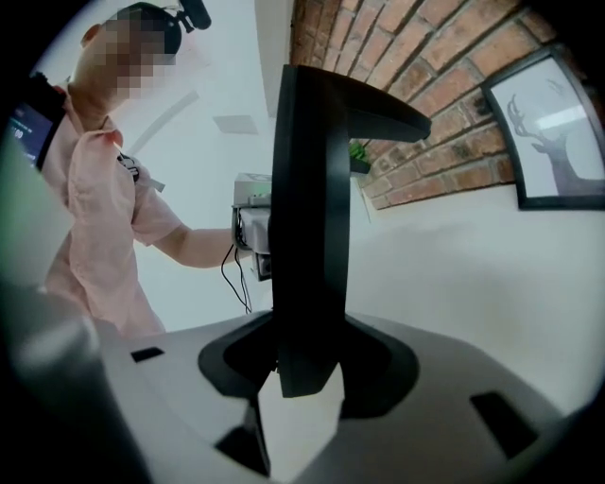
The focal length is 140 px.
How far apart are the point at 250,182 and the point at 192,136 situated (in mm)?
878

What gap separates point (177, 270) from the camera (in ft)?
1.899

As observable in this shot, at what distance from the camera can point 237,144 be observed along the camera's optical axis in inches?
24.91

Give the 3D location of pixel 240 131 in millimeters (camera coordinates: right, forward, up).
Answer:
(-370, 649, 607)

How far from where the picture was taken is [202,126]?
0.589 m

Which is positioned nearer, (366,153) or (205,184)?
(366,153)

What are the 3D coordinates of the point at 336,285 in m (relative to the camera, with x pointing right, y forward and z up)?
(0.017, 0.079, -0.026)

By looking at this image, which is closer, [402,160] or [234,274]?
[402,160]

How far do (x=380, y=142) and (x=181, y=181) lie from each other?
910 millimetres

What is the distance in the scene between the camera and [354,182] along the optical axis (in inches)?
23.78

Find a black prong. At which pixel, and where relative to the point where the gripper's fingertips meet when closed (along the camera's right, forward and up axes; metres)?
(307,217), offset (0.007, -0.035, 0.064)

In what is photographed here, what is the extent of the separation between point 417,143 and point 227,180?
767mm

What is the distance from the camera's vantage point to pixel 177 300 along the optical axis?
0.590 metres

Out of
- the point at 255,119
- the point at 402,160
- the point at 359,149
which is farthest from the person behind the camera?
the point at 255,119

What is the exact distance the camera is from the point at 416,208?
35.4 cm

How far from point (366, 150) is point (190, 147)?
2.904 feet

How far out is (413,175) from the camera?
331mm

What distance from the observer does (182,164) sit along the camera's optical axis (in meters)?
0.580
